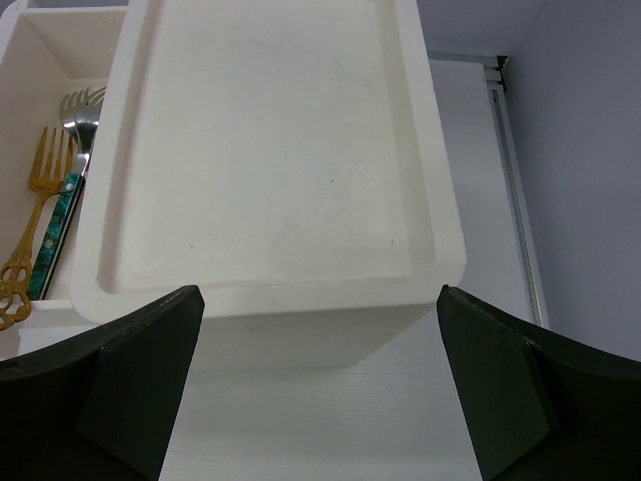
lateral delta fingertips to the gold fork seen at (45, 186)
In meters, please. About 0.206m to the left.
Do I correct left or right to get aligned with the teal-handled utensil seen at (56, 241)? That's left.
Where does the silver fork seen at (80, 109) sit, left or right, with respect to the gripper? Should be left.
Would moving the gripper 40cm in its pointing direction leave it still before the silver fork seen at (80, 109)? no
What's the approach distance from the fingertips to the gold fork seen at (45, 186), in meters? Approx. 0.140m.
